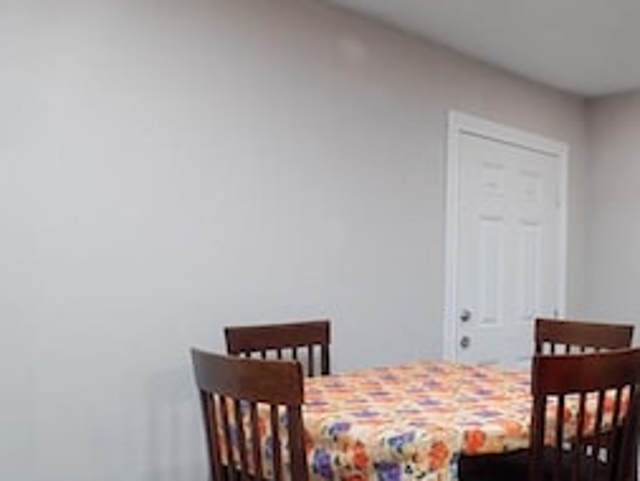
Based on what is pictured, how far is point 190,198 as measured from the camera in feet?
8.67

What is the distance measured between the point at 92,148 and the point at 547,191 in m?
2.55

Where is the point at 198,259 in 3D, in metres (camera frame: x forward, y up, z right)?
(2.65, -0.07, -0.40)

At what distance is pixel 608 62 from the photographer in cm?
341

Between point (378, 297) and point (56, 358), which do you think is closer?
point (56, 358)

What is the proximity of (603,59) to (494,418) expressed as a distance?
8.29ft

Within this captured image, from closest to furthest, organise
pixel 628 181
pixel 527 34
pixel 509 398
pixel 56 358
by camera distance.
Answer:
pixel 509 398 < pixel 56 358 < pixel 527 34 < pixel 628 181

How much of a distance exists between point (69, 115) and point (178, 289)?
26.2 inches

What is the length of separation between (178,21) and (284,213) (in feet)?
2.60

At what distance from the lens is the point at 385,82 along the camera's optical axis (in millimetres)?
3196

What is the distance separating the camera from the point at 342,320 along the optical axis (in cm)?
301

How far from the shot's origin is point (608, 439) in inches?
61.8

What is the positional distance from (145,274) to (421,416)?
1.25 meters

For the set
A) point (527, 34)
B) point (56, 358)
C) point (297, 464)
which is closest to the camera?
point (297, 464)

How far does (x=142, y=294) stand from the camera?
2.53 metres

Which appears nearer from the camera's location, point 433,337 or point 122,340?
point 122,340

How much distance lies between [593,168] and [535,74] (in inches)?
32.4

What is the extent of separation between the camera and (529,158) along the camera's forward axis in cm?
383

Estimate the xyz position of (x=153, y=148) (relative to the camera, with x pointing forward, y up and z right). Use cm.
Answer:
(256, 32, -54)

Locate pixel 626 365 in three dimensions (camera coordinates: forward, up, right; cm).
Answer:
(149, -30, 73)

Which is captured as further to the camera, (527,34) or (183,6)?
(527,34)

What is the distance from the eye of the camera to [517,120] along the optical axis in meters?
3.77

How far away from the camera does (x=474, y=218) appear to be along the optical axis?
3.53 meters
